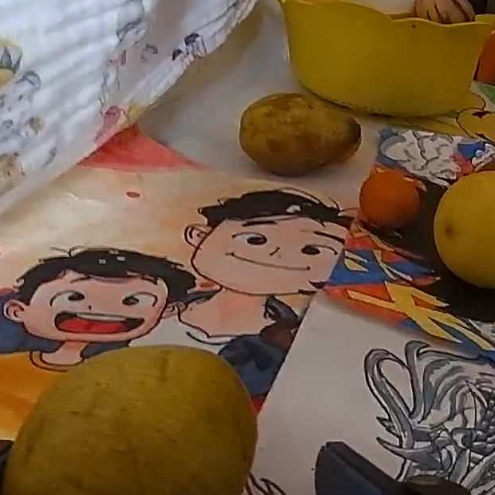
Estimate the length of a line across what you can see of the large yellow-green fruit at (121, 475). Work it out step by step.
Physical size ≈ 5.4 cm
Edge pixels: (2, 482), (250, 469)
Size in pixels = sqrt((250 - 2)^2 + (482 - 469)^2) = 248 px
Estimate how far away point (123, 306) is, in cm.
24.2
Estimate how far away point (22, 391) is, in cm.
19.7
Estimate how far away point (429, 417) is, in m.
0.184
